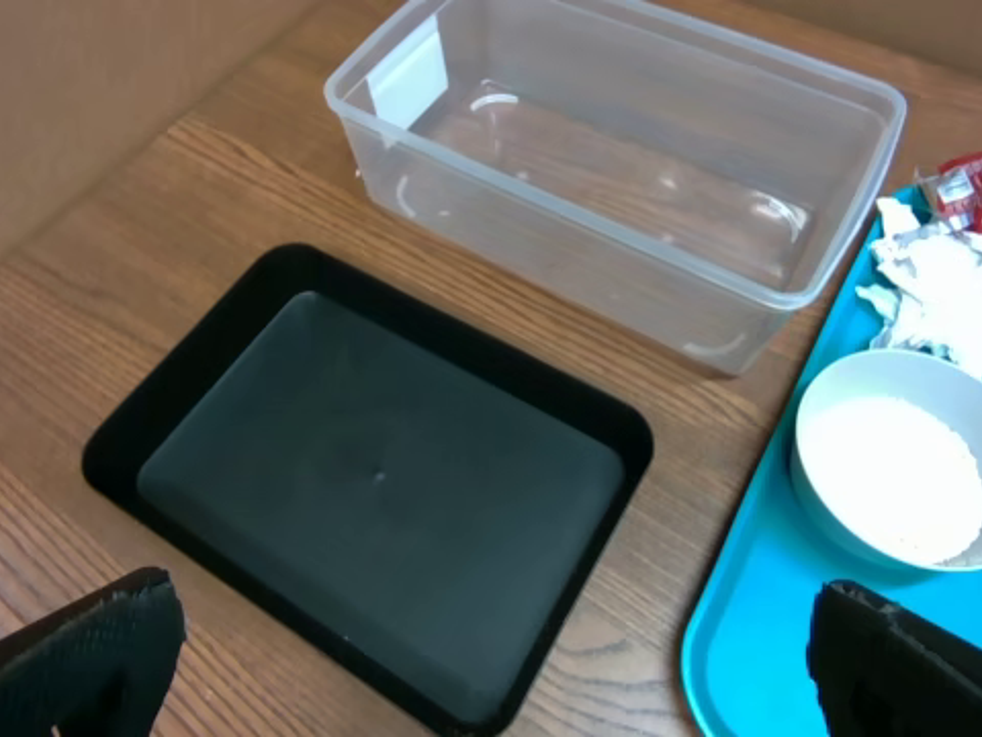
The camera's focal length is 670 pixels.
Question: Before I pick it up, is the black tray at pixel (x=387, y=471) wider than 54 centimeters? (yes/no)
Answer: no

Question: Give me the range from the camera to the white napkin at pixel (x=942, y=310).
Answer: about 39.2 centimeters

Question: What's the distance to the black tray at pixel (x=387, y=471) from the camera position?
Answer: about 39.0 centimeters

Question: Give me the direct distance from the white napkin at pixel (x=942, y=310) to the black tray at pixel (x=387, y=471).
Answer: about 34.2 centimeters

